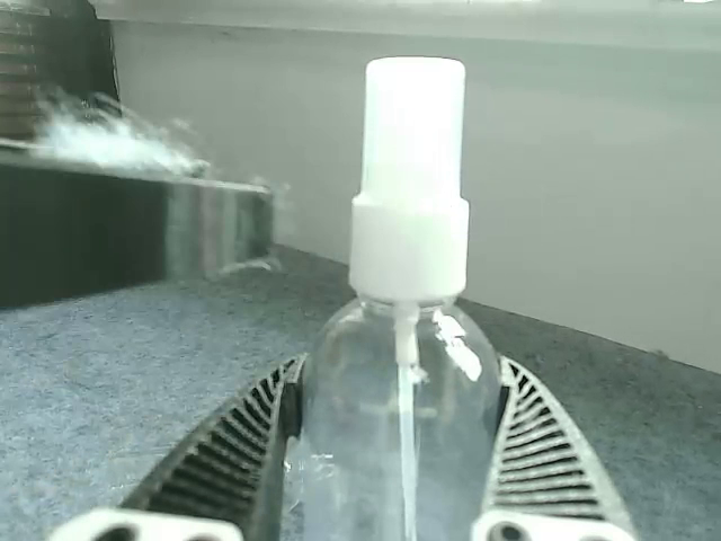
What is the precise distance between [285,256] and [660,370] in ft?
1.290

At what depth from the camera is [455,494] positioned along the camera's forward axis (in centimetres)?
10.3

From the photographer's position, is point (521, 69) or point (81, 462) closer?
point (81, 462)

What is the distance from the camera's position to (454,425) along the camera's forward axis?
0.099 metres

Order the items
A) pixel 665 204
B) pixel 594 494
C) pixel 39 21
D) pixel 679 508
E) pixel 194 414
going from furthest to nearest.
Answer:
1. pixel 39 21
2. pixel 665 204
3. pixel 194 414
4. pixel 679 508
5. pixel 594 494

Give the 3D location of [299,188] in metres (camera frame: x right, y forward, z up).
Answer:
(-0.085, 0.582, 0.094)

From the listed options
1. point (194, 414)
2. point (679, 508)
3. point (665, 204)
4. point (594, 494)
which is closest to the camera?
point (594, 494)

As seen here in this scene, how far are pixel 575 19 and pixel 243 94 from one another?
0.360 metres

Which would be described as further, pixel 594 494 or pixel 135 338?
pixel 135 338

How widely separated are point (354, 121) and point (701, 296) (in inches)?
13.62

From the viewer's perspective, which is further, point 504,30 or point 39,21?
point 39,21

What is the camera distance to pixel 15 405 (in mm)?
342

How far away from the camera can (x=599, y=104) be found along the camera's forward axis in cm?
39.4

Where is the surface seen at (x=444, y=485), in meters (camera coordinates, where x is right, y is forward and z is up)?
(0.014, 0.102, -0.043)

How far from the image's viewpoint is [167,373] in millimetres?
381

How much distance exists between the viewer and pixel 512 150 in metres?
0.443

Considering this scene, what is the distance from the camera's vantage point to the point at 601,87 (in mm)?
390

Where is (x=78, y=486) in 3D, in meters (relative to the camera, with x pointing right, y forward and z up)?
(-0.164, 0.283, -0.120)

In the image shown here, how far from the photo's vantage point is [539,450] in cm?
9.0

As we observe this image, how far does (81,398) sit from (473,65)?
39.8cm

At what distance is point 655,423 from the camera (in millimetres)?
355

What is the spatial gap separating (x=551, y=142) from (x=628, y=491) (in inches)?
10.52

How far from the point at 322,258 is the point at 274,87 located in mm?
195
